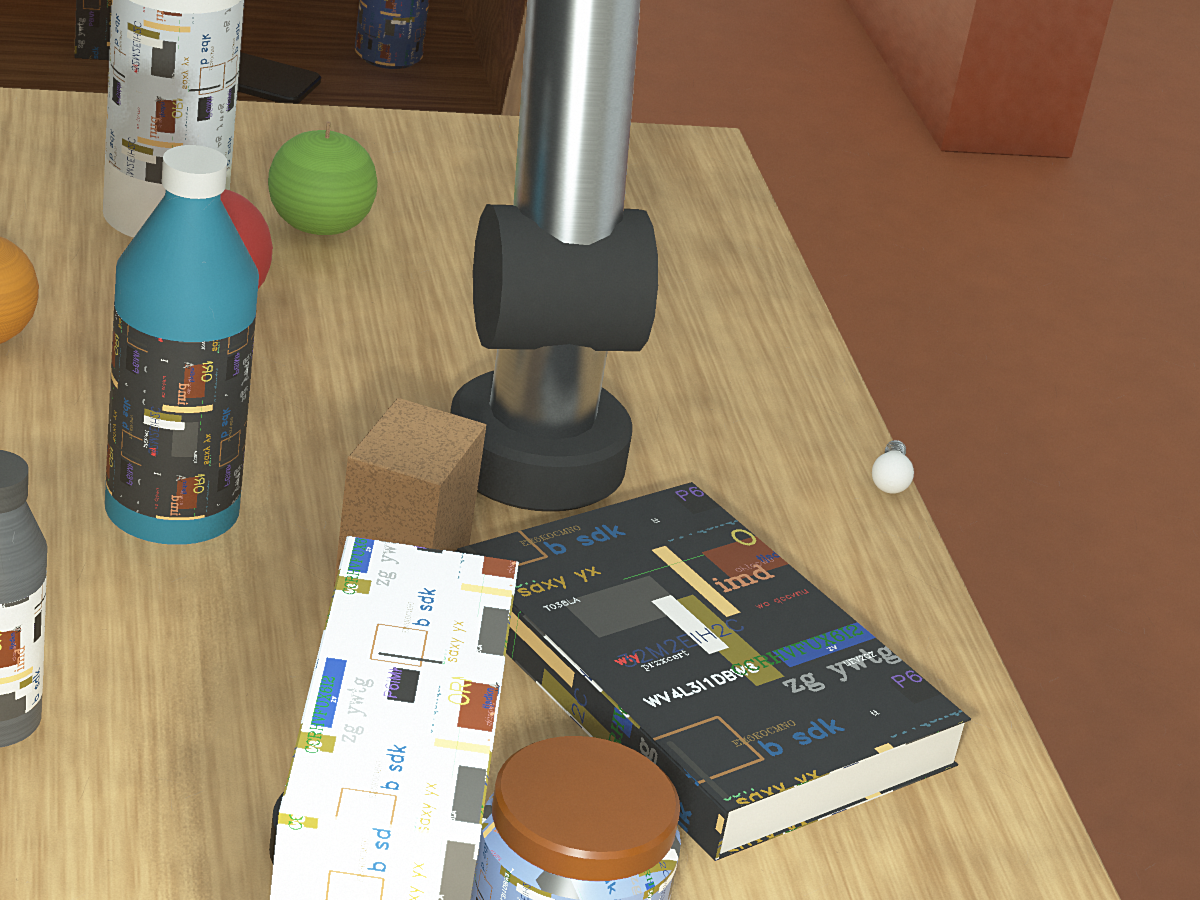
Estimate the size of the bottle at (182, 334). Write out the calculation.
Physical size ≈ 20.4 cm
Edges: (168, 543), (196, 145)
Apparent size = √((196 − 168)² + (543 − 145)²) = 399 px
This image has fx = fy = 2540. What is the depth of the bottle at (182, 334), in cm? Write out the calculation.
Depth = focal length × physical size / apparent size = 2540 × 20.4 / 399 = 129.9 cm
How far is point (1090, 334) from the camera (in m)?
3.507
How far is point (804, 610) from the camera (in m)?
1.256
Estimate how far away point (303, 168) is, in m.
1.533
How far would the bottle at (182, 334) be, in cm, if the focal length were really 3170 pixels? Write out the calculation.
Depth = focal length × physical size / apparent size = 3170 × 20.4 / 399 = 162.1 cm
